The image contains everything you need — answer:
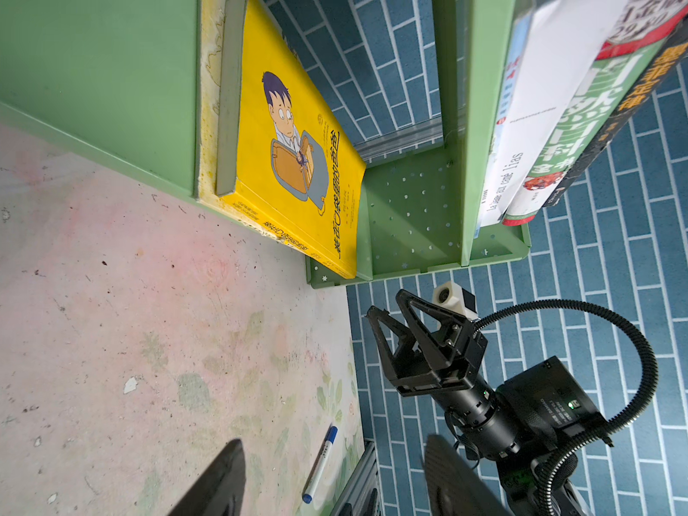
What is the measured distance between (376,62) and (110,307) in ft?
1.769

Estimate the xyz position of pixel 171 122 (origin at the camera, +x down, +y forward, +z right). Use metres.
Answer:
(-0.065, 0.153, -0.090)

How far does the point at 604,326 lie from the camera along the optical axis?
0.603 m

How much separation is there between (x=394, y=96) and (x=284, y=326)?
1.646 feet

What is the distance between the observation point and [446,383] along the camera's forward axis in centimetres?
27.4

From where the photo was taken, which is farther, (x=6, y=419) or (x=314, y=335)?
(x=314, y=335)

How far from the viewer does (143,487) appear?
0.717 ft

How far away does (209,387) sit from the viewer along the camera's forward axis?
0.974ft

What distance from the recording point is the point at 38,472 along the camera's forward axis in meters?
0.165

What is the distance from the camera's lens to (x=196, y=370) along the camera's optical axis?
28.7 centimetres

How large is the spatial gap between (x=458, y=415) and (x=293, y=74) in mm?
338

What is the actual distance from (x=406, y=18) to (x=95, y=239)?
497 millimetres

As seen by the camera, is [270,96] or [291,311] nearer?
[270,96]

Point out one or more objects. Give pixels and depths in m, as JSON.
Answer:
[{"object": "yellow cartoon-man book", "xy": [299, 147], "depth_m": 0.264}, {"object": "blue-capped marker pen", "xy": [320, 465], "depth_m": 0.468}]

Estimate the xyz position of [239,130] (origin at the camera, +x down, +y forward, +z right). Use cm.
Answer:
(-7.3, 18.5, -6.6)

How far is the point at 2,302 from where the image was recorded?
16.8cm

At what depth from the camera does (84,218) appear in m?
0.219

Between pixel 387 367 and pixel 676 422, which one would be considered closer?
pixel 387 367
